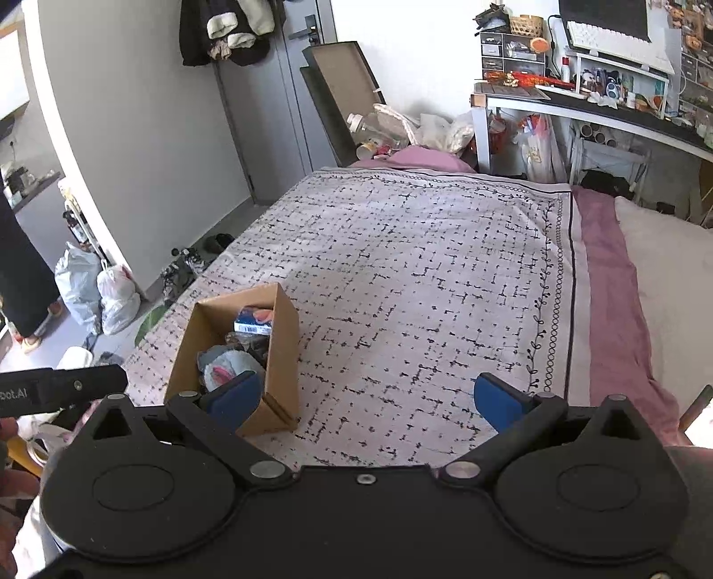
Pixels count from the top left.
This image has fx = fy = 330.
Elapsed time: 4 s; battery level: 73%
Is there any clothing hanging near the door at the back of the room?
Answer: Yes, there is clothing hanging near the door.
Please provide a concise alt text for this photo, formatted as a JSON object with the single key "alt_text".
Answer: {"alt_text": "A robot gripper's view of a bedroom, with an open cardboard box on a bed and a desk in the background."}
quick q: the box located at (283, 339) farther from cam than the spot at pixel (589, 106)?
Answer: No.
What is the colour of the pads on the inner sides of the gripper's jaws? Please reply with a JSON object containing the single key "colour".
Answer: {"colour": "blue"}
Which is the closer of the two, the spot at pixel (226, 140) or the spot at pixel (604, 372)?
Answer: The spot at pixel (604, 372).
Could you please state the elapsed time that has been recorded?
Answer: The recorded elapsed time is 4 s.
